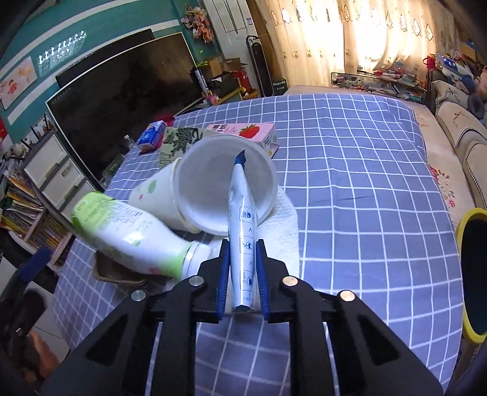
will need to grip the slim white-and-blue plastic sachet, how wide is it
(Unit: mm) Answer: about 18 mm
